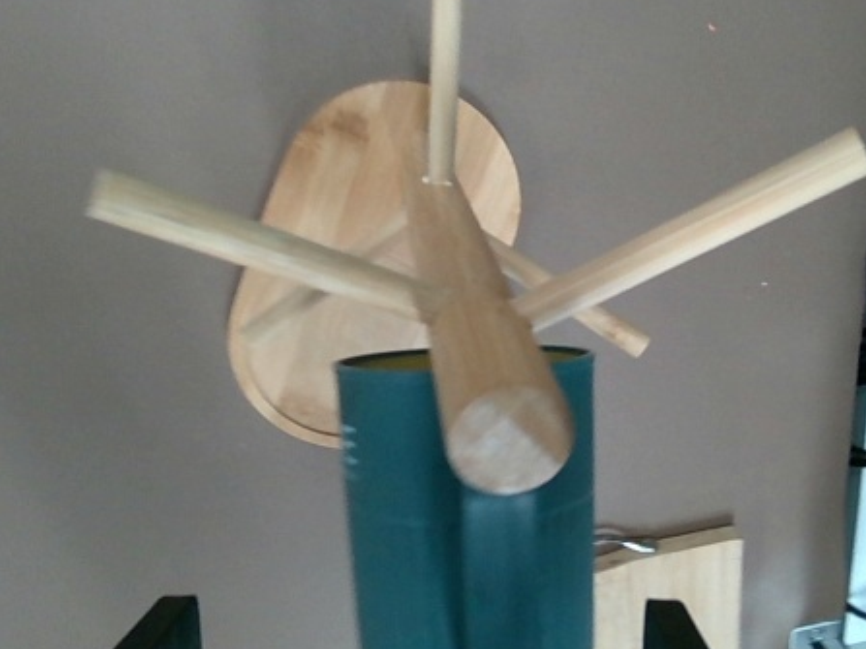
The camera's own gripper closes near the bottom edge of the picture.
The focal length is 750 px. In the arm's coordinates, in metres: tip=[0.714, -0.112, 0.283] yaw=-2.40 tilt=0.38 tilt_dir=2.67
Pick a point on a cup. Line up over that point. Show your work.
Cup: at (467, 525)
Spot straight below the gripper: (409, 533)
Offset right in the picture: about 0.013 m
Offset up in the picture: about 0.018 m
Picture right, in the arm's axes = (cos(yaw), sin(yaw)) = (cos(-2.40), sin(-2.40)) = (-0.737, -0.675)
Picture up, in the arm's axes = (-sin(yaw), cos(yaw)) = (0.675, -0.737)
Move = offset right * picture right + offset up * picture up = 0.013 * (-0.737, -0.675) + 0.018 * (0.675, -0.737) = (0.003, -0.022) m
Goal = tip + move = (0.714, -0.112) + (0.003, -0.022) = (0.717, -0.134) m
Length of the move = sqrt(0.003^2 + (-0.022)^2) = 0.022 m
Lined up to begin with (within 0.02 m)? 0.022 >= 0.02, so no
